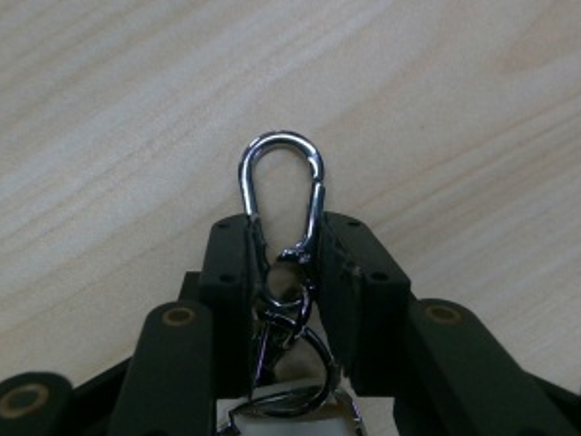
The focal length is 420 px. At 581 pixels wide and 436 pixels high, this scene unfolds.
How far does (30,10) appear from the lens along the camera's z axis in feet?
0.354

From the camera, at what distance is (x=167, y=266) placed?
11.2 cm

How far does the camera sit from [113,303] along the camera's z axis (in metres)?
0.111

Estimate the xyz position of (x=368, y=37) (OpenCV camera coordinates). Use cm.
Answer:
(2.1, -4.8, 11.5)

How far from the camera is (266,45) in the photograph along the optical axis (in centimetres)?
11.3

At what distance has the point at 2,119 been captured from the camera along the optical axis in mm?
108

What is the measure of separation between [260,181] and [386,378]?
0.058 meters

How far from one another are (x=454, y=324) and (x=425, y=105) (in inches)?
2.65

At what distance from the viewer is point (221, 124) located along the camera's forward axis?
112mm

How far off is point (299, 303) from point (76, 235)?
0.208 ft

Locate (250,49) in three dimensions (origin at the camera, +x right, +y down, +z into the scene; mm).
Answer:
(-11, -45, 112)

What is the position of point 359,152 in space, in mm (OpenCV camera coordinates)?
(18, -18, 115)

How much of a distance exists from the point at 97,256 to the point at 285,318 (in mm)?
55

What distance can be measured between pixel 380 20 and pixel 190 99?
0.055m

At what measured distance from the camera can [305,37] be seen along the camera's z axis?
4.46 inches

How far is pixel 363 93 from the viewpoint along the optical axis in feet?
0.376

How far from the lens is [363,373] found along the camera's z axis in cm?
7.7

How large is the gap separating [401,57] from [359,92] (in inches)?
0.58
